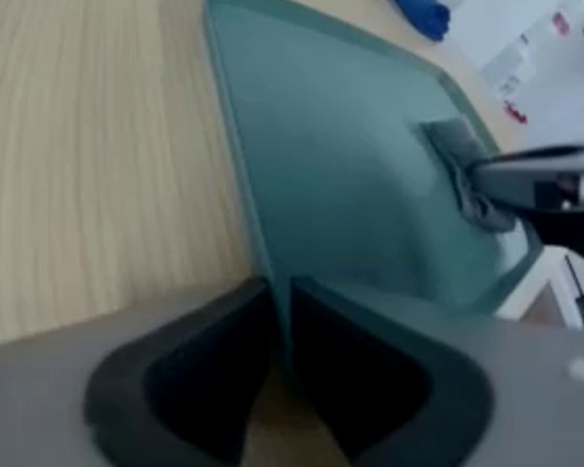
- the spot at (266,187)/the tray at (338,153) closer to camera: spot at (266,187)
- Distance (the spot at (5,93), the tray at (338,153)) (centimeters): 16.2
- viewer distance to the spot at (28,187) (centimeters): 8.0
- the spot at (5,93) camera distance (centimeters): 7.8
